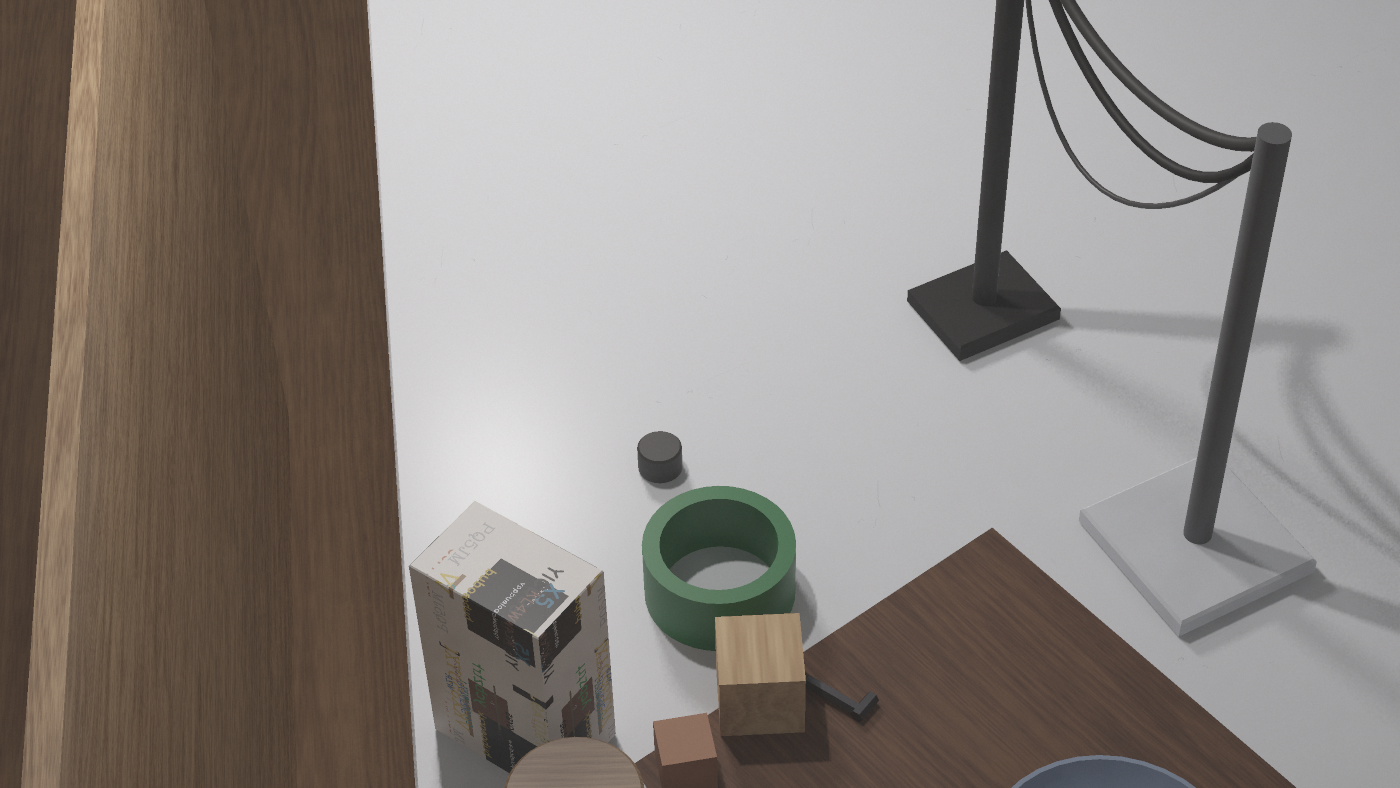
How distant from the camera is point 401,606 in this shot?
8.732ft

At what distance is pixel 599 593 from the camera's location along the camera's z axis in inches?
56.55

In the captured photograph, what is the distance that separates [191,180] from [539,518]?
0.660 meters

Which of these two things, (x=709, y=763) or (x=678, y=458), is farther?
(x=678, y=458)

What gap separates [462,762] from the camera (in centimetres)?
153.1

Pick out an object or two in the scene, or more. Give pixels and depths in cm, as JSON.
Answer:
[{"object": "cube", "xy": [685, 752], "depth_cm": 149.2}, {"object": "box", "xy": [512, 638], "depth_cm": 141.2}]

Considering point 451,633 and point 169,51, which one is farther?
point 169,51

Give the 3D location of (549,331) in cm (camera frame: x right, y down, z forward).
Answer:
(-10.8, -4.5, 179.0)

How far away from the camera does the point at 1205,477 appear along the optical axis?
5.167 feet

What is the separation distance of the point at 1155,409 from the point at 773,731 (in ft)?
1.257

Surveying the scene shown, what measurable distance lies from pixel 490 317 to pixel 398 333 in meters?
0.067

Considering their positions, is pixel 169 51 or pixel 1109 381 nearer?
pixel 1109 381

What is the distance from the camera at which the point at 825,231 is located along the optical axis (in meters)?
1.857

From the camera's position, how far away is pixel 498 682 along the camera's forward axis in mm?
1457

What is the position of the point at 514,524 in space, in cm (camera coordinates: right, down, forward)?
(-10.8, 7.6, 145.3)

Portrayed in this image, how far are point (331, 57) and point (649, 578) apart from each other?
6.162 feet

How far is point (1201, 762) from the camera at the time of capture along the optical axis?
1.520 metres

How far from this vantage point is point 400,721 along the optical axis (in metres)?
2.557
